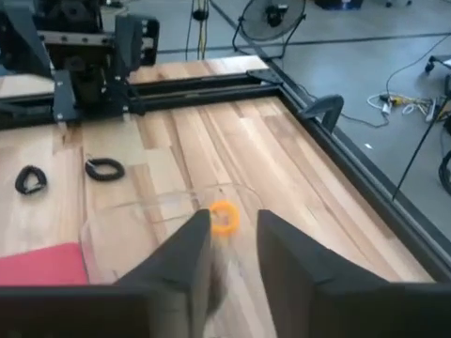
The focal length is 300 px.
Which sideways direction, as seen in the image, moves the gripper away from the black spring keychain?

right

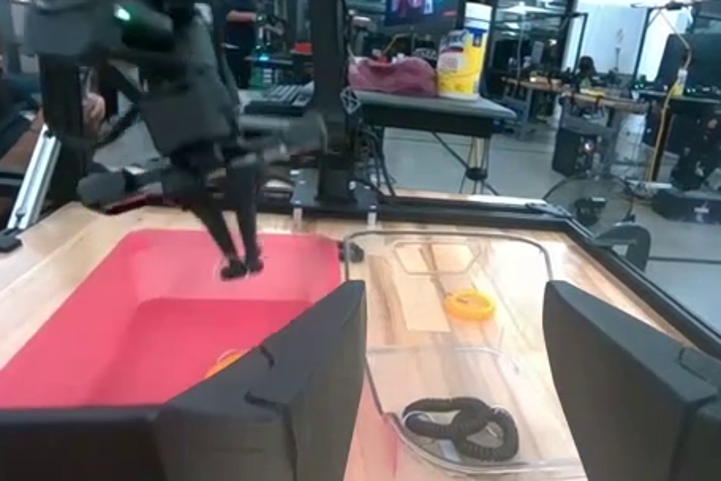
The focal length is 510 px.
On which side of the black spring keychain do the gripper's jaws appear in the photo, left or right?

left

